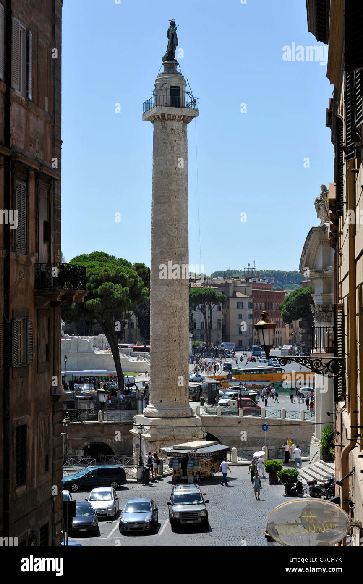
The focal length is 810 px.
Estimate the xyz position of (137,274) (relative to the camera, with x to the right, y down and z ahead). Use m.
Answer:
(-3.38, -1.32, 62.47)

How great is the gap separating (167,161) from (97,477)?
50.9 ft

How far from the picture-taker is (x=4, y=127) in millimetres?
15156

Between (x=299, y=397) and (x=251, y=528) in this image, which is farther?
(x=299, y=397)

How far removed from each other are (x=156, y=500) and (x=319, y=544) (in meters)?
19.9

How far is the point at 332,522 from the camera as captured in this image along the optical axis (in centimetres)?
949

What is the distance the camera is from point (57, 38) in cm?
1856

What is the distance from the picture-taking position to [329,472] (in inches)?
1141

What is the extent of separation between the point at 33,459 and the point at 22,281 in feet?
12.0

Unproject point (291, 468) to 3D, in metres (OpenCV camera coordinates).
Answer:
(4.38, 7.00, 31.97)

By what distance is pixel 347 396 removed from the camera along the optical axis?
1361cm

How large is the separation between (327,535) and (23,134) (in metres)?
10.3

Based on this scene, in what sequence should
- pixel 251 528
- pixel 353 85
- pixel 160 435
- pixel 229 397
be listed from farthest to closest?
pixel 229 397 > pixel 160 435 > pixel 251 528 > pixel 353 85

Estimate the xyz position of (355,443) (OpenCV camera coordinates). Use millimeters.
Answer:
(2669, 2312, 12344)

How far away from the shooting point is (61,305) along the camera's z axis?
59.6 ft

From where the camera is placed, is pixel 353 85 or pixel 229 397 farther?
pixel 229 397

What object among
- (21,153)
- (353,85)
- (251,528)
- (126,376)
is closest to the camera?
(353,85)

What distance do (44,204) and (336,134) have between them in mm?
6469

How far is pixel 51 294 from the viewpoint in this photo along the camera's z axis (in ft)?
55.6

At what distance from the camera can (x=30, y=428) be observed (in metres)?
16.3

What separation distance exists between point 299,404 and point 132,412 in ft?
43.1

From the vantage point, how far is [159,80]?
39.8m

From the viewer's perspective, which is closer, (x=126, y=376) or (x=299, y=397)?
(x=299, y=397)
